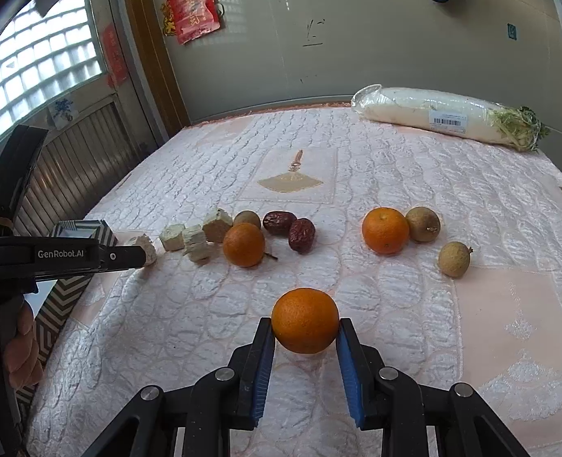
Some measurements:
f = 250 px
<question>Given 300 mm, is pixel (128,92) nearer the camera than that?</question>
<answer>no</answer>
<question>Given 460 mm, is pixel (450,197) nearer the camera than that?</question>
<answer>yes</answer>
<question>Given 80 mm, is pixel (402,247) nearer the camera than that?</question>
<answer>no</answer>
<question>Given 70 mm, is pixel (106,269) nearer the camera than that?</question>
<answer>no</answer>
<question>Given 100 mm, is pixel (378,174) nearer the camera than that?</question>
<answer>no</answer>
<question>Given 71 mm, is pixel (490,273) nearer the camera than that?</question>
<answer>no</answer>
